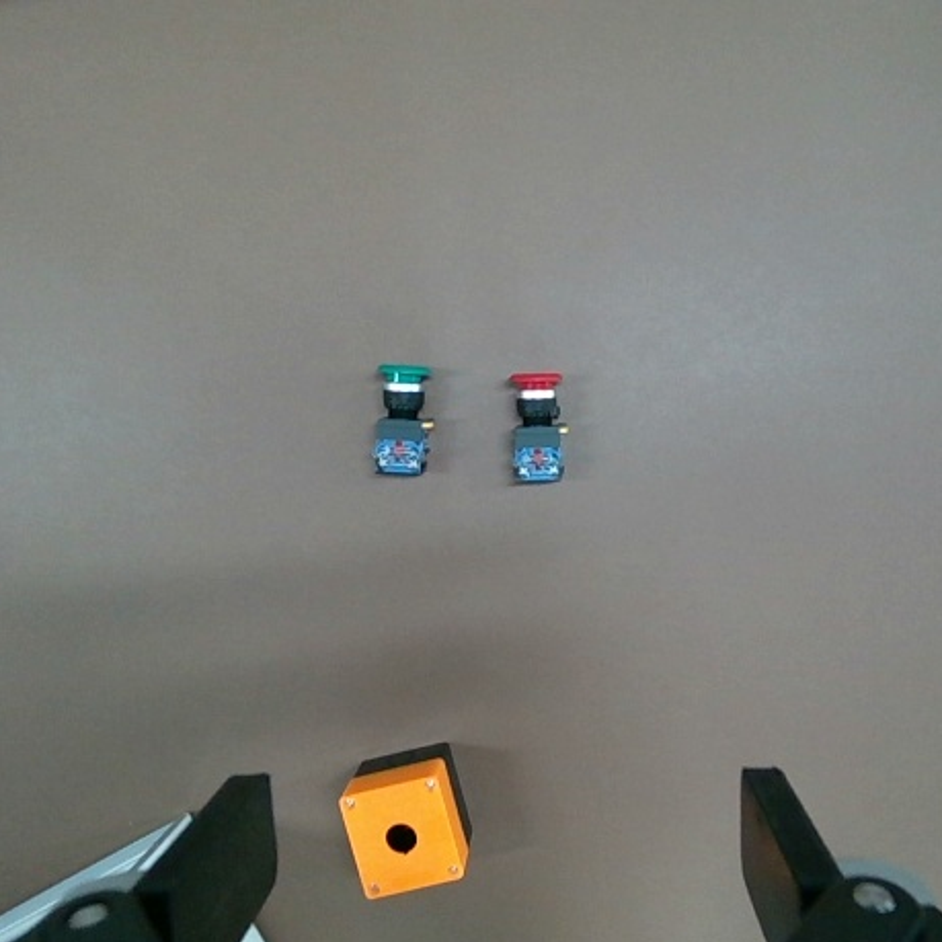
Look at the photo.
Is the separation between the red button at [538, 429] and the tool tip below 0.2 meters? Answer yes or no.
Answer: No.
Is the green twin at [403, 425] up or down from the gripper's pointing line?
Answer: Shift up.
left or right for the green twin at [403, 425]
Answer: Hmm, left.
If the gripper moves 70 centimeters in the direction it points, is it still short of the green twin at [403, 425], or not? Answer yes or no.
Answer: No.
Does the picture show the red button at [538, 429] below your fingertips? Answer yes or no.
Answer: No.
